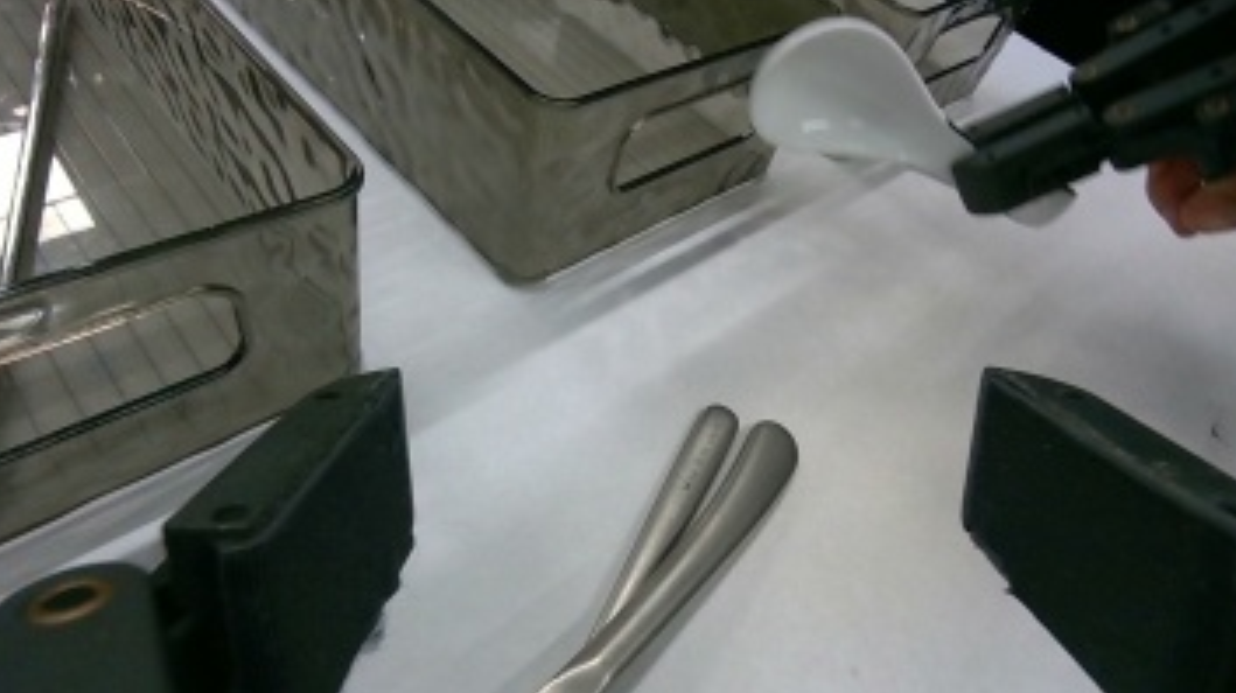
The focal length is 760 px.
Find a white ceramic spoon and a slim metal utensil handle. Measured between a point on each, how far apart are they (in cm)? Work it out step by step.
White ceramic spoon: at (838, 96), depth ≈ 24.0 cm
Slim metal utensil handle: at (716, 428), depth ≈ 24.7 cm
Gap across the image ≈ 11.3 cm
Depth gap = 24.7 − 24.0 = 0.7 cm
Distance = √(gap across the image² + depth gap²) = √(11.3² + 0.7²) = 11.3 cm
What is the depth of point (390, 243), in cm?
26.8
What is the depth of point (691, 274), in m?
0.294
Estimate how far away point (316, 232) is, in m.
0.173
